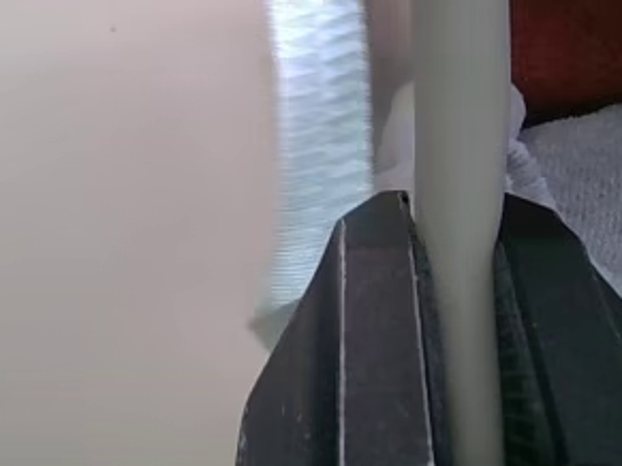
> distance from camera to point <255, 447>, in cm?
6.2
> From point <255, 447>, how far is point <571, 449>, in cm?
2.2
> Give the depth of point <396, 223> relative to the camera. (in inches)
2.9
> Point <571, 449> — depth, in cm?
5.7
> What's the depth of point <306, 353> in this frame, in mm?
65
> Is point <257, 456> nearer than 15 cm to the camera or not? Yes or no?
Yes.
